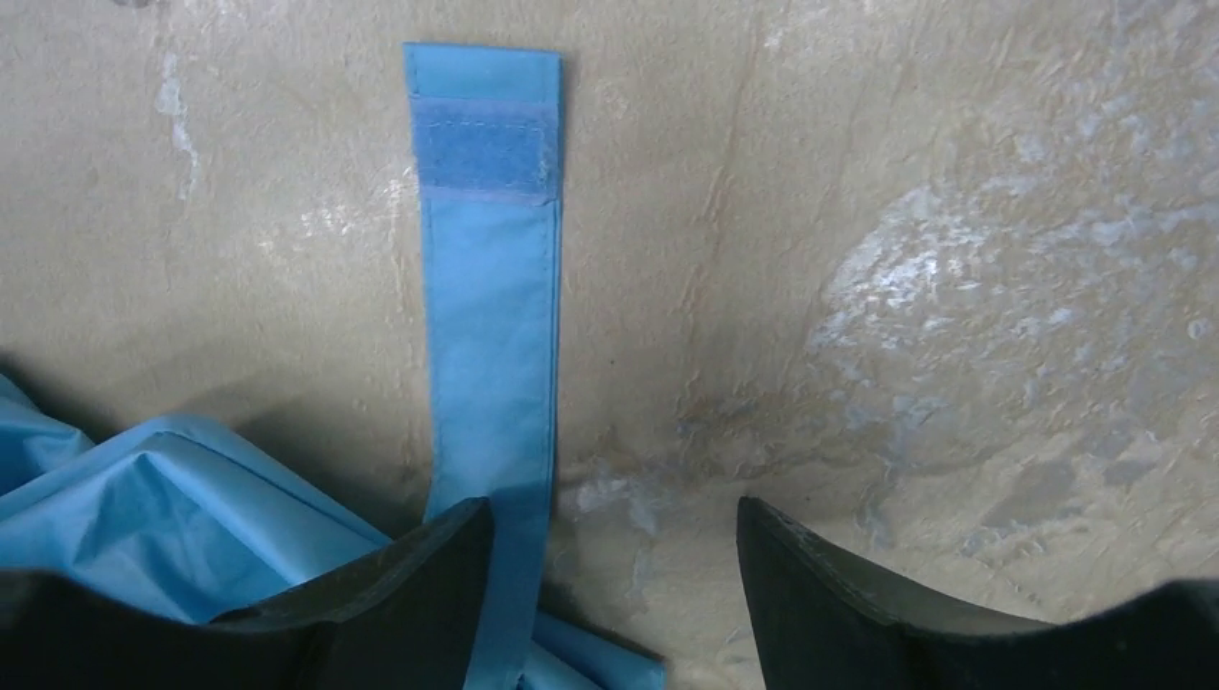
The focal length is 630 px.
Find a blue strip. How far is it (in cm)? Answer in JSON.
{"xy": [485, 89], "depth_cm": 12.4}
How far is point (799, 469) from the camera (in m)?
0.15
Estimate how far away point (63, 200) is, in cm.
14.3
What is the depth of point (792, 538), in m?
0.11
